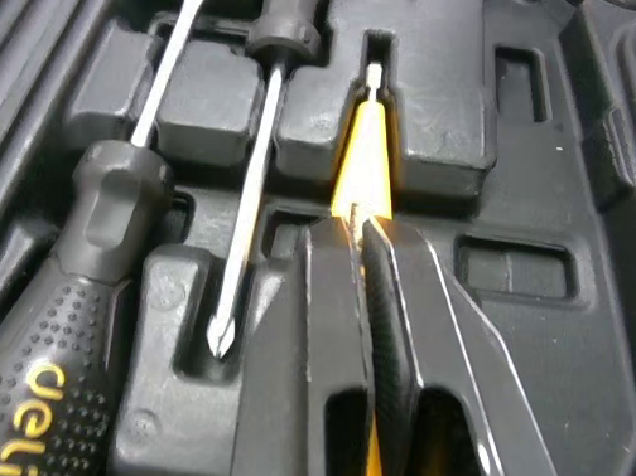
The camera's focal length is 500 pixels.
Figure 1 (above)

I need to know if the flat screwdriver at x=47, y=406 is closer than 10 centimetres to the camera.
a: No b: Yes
b
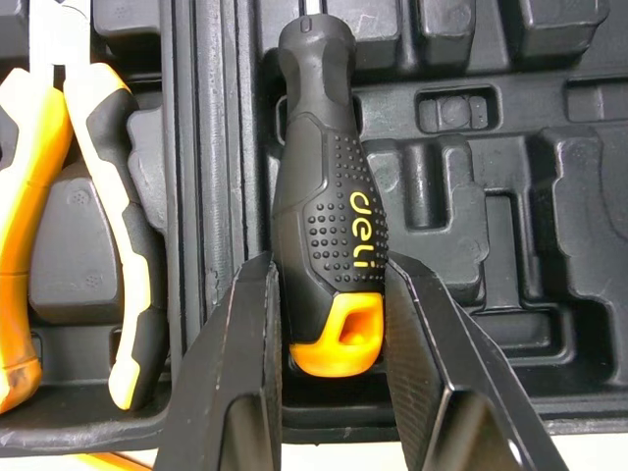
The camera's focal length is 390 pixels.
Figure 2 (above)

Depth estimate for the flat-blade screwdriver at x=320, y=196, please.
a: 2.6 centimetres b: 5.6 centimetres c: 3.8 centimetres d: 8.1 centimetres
d
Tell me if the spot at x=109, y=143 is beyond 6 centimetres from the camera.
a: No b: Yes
b
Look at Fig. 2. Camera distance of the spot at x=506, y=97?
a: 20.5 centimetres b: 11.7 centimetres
b
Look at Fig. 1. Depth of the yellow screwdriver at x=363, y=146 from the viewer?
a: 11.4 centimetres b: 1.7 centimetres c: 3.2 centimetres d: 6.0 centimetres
a
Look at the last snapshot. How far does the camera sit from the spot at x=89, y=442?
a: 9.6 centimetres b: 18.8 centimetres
a
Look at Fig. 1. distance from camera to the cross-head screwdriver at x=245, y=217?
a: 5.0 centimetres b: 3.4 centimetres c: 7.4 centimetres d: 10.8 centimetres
d
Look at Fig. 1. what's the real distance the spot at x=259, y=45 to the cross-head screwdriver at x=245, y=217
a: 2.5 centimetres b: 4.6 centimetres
b
